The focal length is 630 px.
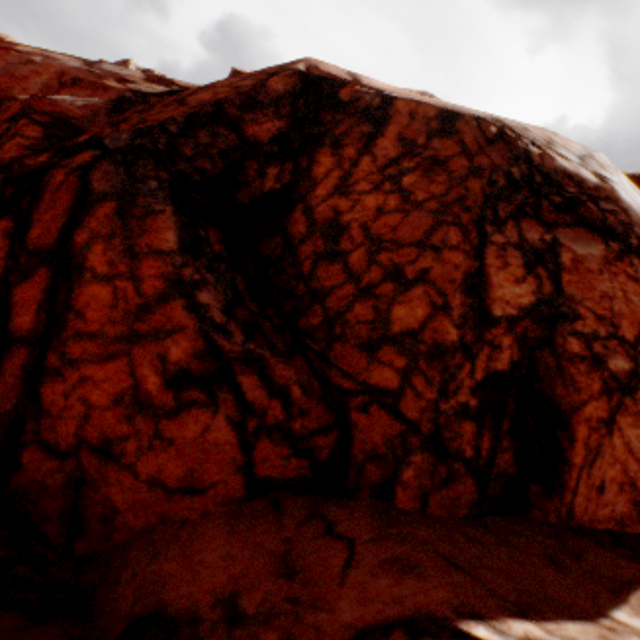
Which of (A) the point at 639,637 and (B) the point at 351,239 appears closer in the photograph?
(A) the point at 639,637

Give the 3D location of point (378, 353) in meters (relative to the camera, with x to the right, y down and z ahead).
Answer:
(0.78, 0.38, 8.02)

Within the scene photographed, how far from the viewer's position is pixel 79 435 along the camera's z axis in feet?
26.8

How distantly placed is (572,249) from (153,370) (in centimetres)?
589

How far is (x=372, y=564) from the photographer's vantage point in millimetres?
6653

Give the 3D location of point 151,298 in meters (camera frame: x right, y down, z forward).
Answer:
(-2.08, -0.33, 8.17)

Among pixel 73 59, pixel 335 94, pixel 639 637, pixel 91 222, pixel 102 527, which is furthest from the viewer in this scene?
pixel 73 59

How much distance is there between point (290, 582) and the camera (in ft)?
21.6

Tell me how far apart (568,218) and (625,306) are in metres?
1.51

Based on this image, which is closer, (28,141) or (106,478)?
(106,478)

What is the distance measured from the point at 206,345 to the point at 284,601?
303 cm

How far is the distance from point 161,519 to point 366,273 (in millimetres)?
3897

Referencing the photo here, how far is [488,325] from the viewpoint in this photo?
8.04m

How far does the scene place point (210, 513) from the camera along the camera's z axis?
302 inches

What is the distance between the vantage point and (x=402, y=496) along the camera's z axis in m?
7.64

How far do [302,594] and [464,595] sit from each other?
60.8 inches

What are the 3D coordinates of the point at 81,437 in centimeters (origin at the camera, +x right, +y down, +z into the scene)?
(-284, 135, 815)

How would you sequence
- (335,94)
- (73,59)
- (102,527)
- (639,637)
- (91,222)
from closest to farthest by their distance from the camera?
(639,637), (102,527), (91,222), (335,94), (73,59)

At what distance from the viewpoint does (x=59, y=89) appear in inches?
467

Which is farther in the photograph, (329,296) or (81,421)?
(329,296)

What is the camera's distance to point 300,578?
260 inches

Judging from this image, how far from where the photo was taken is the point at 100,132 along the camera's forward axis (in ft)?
33.6

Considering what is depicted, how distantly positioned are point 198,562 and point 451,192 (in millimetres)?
5500
